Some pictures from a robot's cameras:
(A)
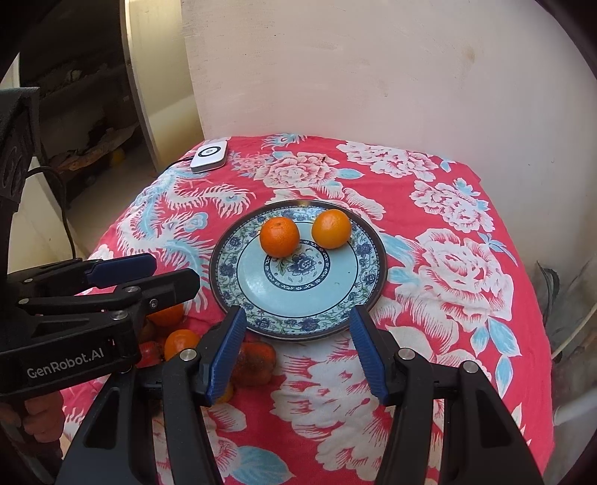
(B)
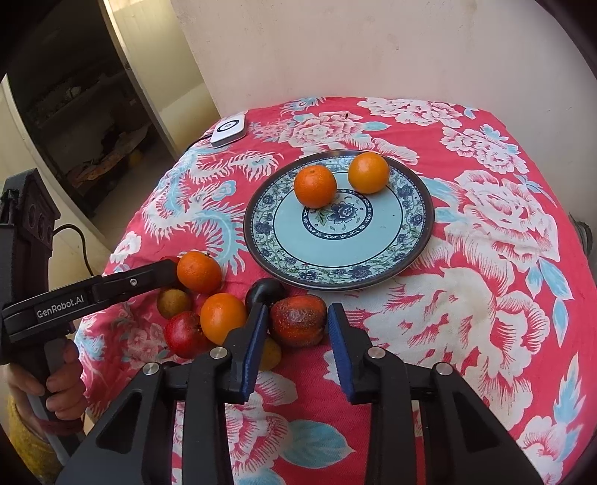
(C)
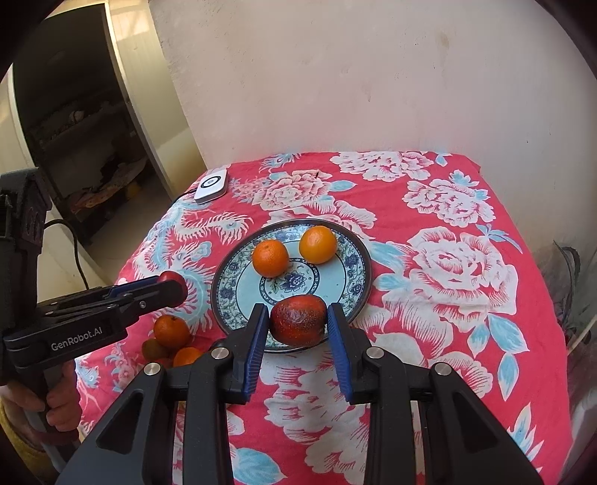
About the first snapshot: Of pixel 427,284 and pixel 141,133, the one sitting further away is pixel 141,133.
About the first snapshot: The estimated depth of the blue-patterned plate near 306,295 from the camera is 6.9 inches.
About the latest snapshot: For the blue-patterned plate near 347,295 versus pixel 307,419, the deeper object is the blue-patterned plate near 347,295.
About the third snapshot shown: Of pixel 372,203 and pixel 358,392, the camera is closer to pixel 358,392.
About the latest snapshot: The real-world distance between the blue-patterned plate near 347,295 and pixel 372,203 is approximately 5.6 inches.
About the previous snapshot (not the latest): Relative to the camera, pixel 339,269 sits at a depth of 5.8 inches.
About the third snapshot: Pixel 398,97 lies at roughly 11.7 inches from the camera.
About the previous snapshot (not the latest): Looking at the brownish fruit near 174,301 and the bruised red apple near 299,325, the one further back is the brownish fruit.
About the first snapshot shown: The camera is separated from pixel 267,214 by 9.2 inches.
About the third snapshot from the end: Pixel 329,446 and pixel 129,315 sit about 5.1 inches from each other.
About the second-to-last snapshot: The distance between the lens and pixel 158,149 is 85.9 inches.
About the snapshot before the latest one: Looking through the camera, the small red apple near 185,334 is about 4.8 inches away.
